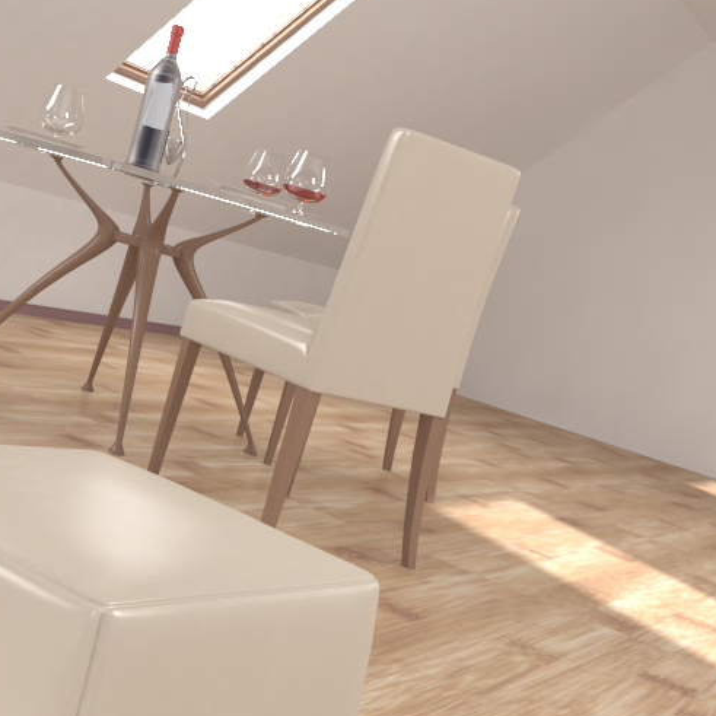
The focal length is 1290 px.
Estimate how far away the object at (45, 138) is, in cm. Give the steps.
Edge pixels: (6, 135), (86, 147)
Actual size ≈ 23.2 cm
Size in pixels = sqrt((86 - 6)^2 + (147 - 135)^2) = 81 px
Distance from the camera = focal length * actual size / size in pixels = 1290 * 23.2 / 81 = 369.5 cm
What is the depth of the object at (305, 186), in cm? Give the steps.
Edge pixels: (301, 149), (301, 214)
Actual size ≈ 19.0 cm
Size in pixels = 214 - 149 = 65 px
Distance from the camera = focal length * actual size / size in pixels = 1290 * 19.0 / 65 = 377.1 cm
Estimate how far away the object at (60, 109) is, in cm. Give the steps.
Edge pixels: (62, 83), (62, 136)
Actual size ≈ 16.0 cm
Size in pixels = 136 - 83 = 53 px
Distance from the camera = focal length * actual size / size in pixels = 1290 * 16.0 / 53 = 389.4 cm
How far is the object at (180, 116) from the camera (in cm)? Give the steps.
Edge pixels: (192, 76), (173, 175)
Actual size ≈ 30.9 cm
Size in pixels = sqrt((192 - 173)^2 + (175 - 76)^2) = 101 px
Distance from the camera = focal length * actual size / size in pixels = 1290 * 30.9 / 101 = 394.7 cm
